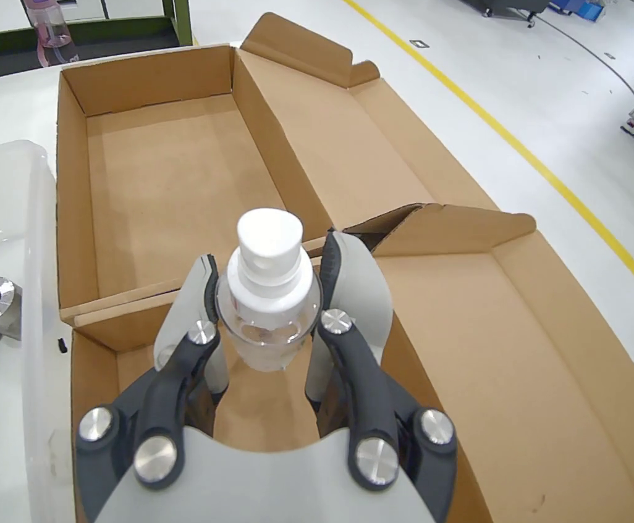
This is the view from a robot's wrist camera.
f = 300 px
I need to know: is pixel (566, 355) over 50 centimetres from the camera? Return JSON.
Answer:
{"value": false}
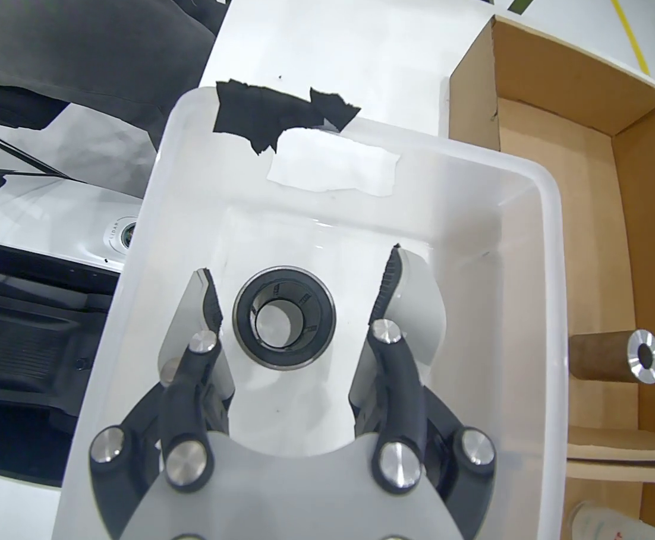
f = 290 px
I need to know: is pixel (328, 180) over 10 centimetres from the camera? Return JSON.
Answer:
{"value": true}
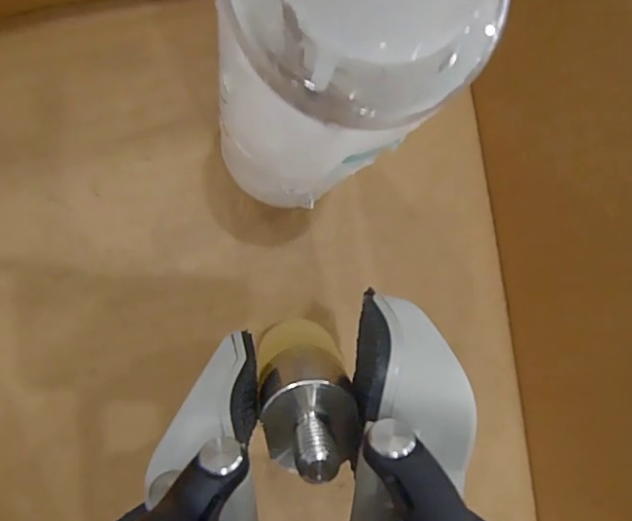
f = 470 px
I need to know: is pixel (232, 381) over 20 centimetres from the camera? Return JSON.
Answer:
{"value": false}
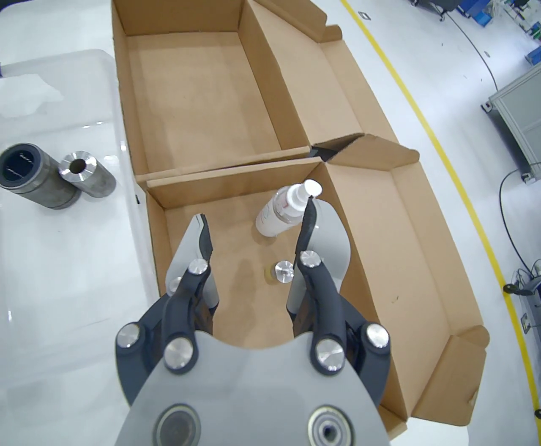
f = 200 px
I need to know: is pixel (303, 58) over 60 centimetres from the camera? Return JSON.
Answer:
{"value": false}
